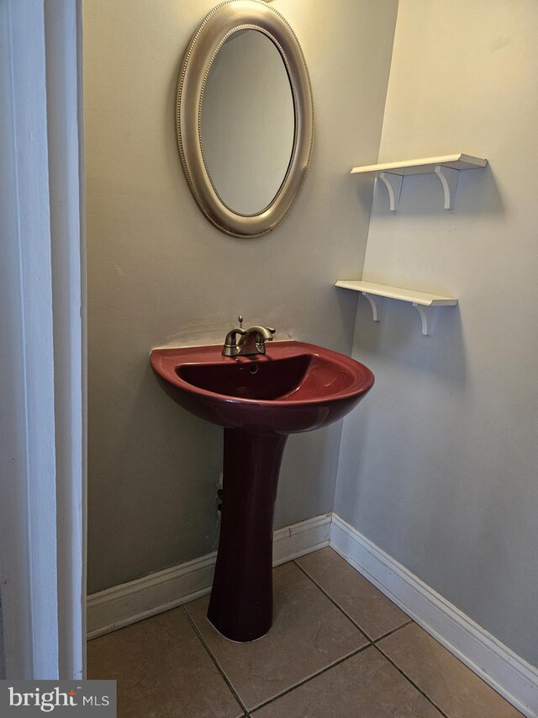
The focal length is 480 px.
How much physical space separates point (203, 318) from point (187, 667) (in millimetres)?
994

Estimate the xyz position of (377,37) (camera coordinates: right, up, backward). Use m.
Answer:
(0.34, 1.00, -1.51)

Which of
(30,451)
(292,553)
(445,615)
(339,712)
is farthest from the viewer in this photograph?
(292,553)

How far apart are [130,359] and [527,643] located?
1.32 metres

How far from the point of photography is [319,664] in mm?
1410

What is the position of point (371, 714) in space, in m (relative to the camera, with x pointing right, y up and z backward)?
(0.27, -0.94, -1.27)

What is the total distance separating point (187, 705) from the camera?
4.14 ft

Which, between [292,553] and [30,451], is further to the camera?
[292,553]

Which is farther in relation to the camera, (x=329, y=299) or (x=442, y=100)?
(x=329, y=299)

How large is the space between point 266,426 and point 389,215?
898 mm

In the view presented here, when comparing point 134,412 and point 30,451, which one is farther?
point 134,412

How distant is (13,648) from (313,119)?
1.46 m

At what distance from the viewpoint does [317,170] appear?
1.50 m

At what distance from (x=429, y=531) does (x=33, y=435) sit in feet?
4.24

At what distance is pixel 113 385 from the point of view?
1.30m

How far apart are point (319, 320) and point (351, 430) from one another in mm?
451

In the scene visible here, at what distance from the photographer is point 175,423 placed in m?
1.44

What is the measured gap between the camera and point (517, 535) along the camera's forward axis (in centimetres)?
131

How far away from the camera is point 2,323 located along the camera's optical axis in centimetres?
64

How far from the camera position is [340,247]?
1.63m

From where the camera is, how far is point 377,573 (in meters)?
1.74

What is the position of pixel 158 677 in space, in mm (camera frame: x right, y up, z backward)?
(-306, -879, -1333)

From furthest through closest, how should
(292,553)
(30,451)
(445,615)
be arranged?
(292,553), (445,615), (30,451)
